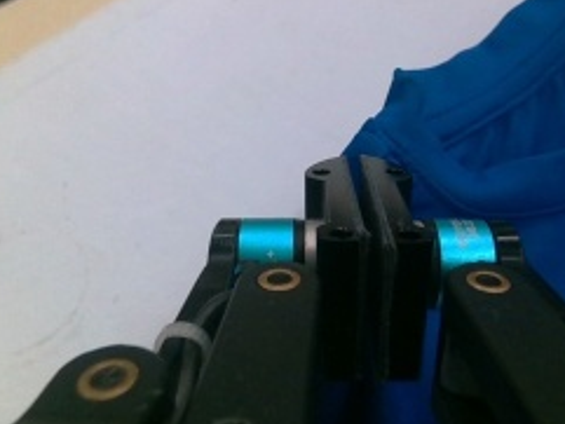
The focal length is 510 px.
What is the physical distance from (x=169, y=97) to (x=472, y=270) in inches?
7.69

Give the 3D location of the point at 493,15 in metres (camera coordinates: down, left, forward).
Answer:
(-0.103, -0.110, 0.256)

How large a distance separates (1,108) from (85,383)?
0.751 feet

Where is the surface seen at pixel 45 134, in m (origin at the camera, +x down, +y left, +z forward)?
(-0.035, 0.107, 0.235)

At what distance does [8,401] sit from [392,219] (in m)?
0.151

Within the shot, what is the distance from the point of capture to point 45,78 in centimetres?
25.5

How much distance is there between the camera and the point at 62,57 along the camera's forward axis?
0.263 m

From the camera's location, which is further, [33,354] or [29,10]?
[29,10]

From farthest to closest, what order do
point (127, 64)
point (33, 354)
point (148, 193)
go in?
1. point (127, 64)
2. point (148, 193)
3. point (33, 354)

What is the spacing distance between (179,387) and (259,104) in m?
0.187

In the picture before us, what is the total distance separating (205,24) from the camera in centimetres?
26.8

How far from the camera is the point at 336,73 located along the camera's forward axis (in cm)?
24.1

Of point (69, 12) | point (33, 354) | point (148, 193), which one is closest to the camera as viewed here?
point (33, 354)

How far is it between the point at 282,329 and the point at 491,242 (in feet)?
0.137

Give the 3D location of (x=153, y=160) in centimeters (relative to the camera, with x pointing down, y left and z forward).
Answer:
(-2.2, 5.5, 22.2)

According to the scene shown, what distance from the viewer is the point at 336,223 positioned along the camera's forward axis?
85 mm

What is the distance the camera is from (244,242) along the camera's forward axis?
0.091 m

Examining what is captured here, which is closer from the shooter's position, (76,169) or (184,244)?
(184,244)

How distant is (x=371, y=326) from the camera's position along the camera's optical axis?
3.37 inches

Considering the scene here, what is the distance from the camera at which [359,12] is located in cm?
26.4

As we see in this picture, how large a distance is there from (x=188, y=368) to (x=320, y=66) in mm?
204

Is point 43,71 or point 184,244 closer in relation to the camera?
point 184,244

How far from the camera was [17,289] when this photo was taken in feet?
0.637
